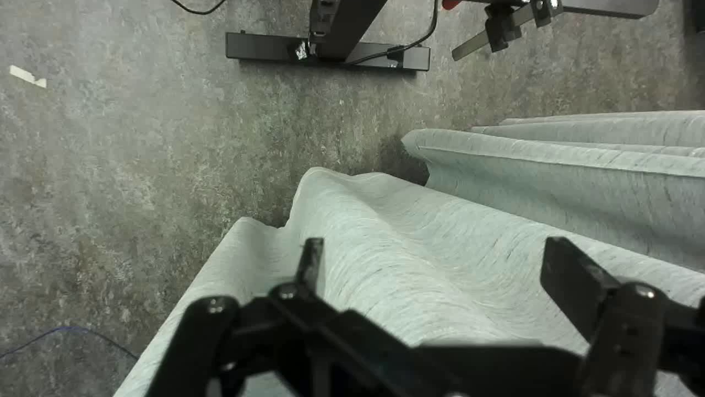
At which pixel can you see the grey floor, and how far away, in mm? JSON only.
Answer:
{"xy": [138, 165], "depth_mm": 1178}

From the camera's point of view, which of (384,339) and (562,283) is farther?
(562,283)

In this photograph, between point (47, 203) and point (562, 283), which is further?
point (47, 203)

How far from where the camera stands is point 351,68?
4.088ft

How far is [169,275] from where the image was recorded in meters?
1.23

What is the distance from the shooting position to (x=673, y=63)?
1450 mm

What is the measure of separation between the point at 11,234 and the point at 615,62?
1978 mm

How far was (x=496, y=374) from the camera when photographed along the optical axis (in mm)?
87

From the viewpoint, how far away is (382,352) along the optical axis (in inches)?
3.36

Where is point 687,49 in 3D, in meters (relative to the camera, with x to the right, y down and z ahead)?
(1.194, -0.540, 1.454)

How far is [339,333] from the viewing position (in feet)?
0.30

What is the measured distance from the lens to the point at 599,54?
1389mm

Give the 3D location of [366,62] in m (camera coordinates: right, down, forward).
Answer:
(0.034, -0.404, 1.186)

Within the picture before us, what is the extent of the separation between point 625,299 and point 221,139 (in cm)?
120.9

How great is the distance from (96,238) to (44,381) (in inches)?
18.18

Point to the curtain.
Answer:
[379, 237]

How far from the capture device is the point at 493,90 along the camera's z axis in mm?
1329

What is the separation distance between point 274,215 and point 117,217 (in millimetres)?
453

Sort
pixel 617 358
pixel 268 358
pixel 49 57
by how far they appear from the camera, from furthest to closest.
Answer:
pixel 49 57 > pixel 268 358 > pixel 617 358
